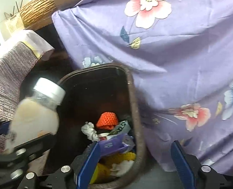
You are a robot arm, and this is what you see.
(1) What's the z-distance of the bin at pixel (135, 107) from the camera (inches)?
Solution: Estimated at 9.3 in.
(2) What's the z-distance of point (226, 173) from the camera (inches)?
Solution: Estimated at 8.2 in.
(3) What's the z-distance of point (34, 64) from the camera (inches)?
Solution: Estimated at 11.0 in.
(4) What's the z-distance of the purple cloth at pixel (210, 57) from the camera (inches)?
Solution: Estimated at 9.4 in.
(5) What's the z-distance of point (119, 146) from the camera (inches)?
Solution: Estimated at 14.2 in.
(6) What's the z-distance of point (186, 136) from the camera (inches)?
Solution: Estimated at 15.8 in.
